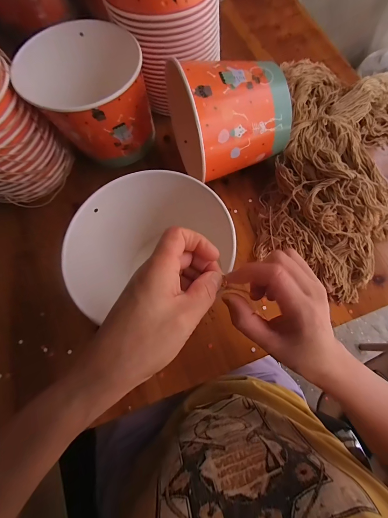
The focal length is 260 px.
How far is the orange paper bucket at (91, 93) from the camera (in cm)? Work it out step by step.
Endpoints: (97, 19), (97, 161)
Actual span ≈ 21.4 cm
Span in the image = 161 − 19 = 142 px
Distance = focal length × actual span / span in the image = 260 × 21.4 / 142 = 39.2 cm
